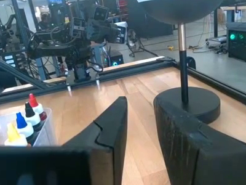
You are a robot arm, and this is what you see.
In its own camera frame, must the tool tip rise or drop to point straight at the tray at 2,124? Down
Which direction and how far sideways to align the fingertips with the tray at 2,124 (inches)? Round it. Left: 10 in
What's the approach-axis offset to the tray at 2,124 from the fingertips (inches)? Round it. About 10 in
